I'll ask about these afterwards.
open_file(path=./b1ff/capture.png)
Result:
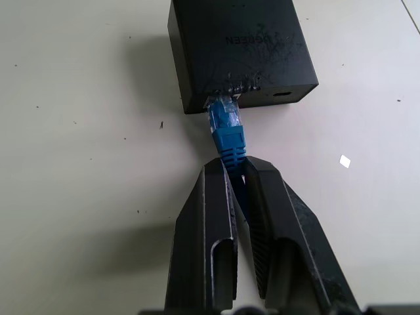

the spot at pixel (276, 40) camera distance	10.3 centimetres
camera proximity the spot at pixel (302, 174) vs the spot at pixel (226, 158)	the spot at pixel (226, 158)
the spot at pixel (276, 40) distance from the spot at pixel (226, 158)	5.2 centimetres
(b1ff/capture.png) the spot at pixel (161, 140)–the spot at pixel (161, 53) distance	4.1 centimetres
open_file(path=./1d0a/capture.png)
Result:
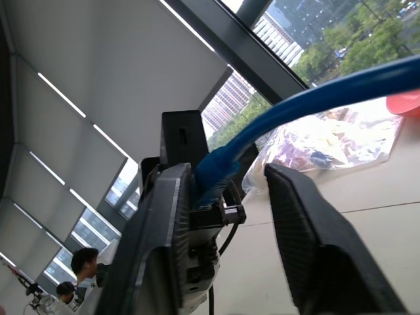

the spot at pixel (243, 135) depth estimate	8.5 centimetres
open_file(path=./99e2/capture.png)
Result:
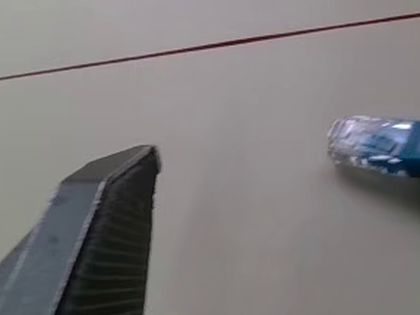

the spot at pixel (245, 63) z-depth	17.9 centimetres
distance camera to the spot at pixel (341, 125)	14.4 centimetres
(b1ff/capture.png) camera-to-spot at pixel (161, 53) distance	11.5 centimetres
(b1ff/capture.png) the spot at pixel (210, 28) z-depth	9.7 centimetres
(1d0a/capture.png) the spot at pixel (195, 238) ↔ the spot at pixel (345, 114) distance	45.6 centimetres
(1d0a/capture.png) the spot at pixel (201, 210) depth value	13.8 centimetres
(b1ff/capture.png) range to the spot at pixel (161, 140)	10.4 centimetres
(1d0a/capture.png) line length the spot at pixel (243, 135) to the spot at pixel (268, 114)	1.1 centimetres
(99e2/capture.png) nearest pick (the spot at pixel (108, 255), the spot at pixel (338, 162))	the spot at pixel (108, 255)
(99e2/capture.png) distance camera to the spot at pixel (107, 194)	7.7 centimetres
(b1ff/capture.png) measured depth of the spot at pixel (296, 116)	11.9 centimetres
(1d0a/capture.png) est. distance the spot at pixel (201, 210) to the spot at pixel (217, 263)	6.1 centimetres
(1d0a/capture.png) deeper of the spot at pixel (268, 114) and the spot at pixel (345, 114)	the spot at pixel (345, 114)
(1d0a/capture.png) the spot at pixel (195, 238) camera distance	15.5 centimetres
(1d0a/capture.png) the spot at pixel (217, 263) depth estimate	17.8 centimetres
